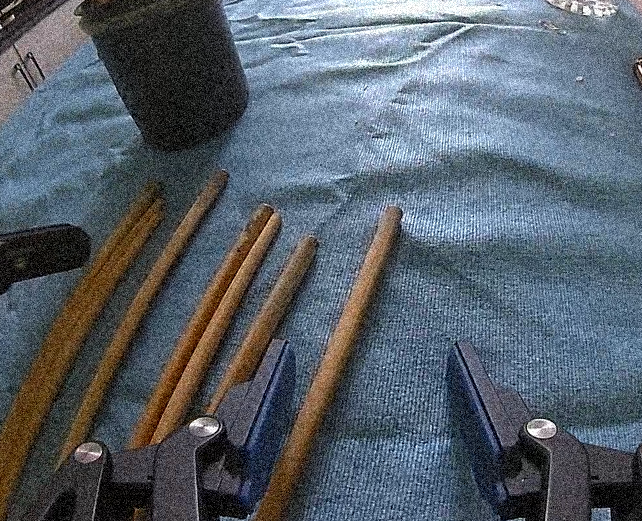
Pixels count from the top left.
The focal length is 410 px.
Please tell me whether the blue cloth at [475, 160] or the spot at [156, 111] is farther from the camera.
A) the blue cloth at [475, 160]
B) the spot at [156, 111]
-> B) the spot at [156, 111]
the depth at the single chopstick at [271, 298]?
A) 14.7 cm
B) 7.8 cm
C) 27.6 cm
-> A) 14.7 cm
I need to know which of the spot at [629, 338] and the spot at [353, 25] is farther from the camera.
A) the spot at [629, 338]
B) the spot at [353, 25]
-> B) the spot at [353, 25]
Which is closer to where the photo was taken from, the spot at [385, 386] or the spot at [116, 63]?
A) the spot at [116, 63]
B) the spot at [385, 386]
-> B) the spot at [385, 386]
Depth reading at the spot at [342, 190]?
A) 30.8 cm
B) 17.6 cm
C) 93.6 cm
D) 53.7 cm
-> B) 17.6 cm
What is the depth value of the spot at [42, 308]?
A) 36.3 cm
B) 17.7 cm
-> B) 17.7 cm
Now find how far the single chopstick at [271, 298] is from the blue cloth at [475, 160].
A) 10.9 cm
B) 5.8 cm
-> A) 10.9 cm
